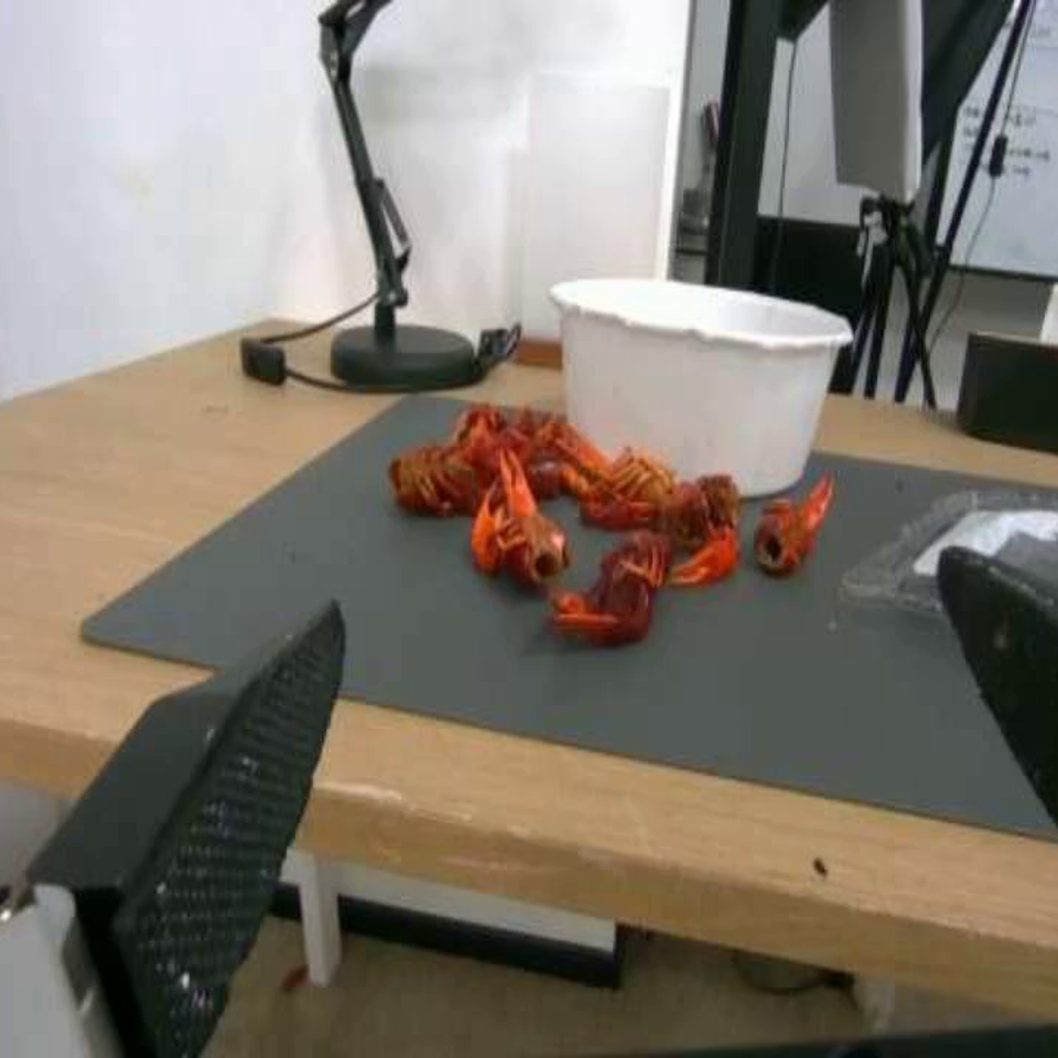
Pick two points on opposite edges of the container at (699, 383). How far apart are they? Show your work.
True span ≈ 18.2 cm
Opposite edges: (563, 354), (820, 409)
Span in the image = sqrt((820 - 563)^2 + (409 - 354)^2) = 263 px
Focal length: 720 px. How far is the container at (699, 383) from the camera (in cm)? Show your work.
Depth = focal length * true span / span in the image = 720 * 18.2 / 263 = 49.8 cm
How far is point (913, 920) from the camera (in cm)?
22.5
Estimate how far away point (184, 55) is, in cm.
81.1
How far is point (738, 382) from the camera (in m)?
0.460
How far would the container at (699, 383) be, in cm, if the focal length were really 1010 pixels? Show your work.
Depth = focal length * true span / span in the image = 1010 * 18.2 / 263 = 69.9 cm
